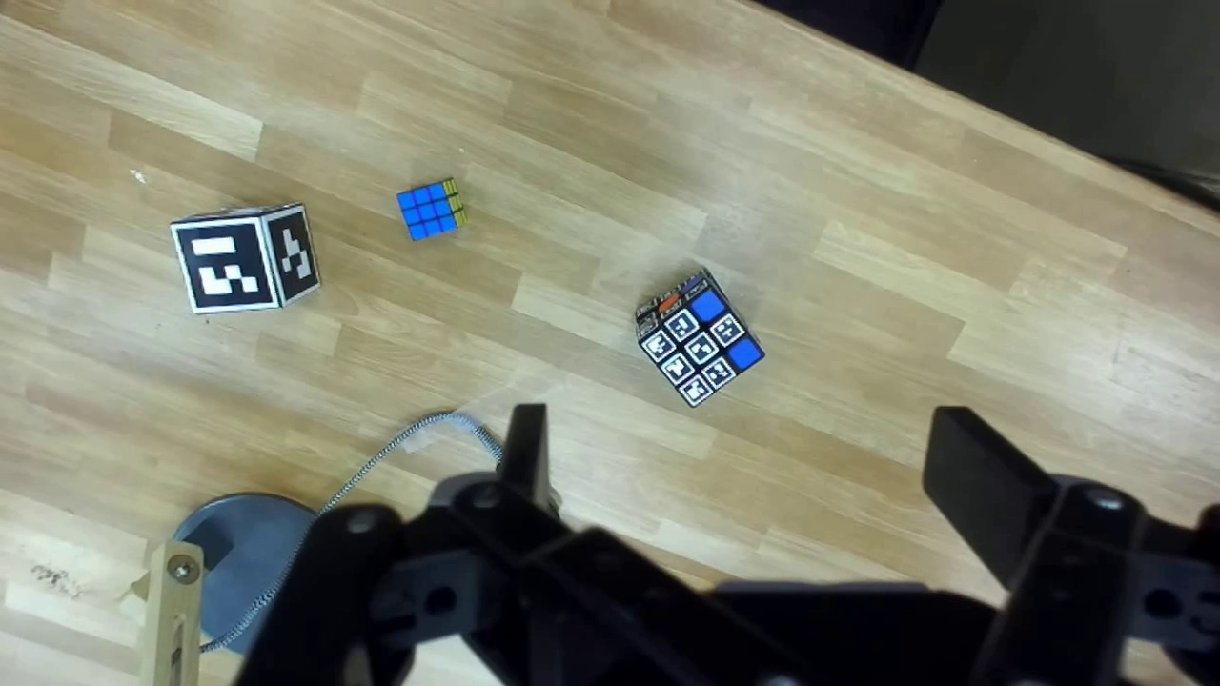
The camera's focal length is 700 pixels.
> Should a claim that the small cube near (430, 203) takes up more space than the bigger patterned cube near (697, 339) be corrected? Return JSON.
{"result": "yes"}
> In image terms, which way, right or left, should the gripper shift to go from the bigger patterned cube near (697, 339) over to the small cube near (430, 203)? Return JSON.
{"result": "left"}
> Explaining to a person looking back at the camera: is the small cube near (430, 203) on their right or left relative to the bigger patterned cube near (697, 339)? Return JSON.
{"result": "right"}
